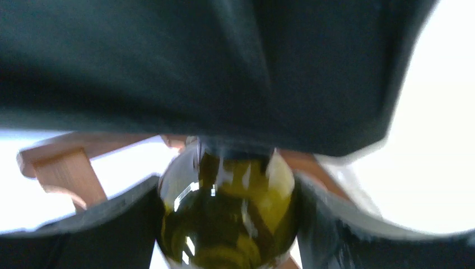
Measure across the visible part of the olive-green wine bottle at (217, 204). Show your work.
True span ≈ 5.5 cm
Edge pixels: (162, 204), (295, 205)
Span in the image = √((295 - 162)² + (205 - 204)²) = 133 px
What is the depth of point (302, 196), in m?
0.111
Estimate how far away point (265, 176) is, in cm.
9.1
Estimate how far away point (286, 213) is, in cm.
9.8
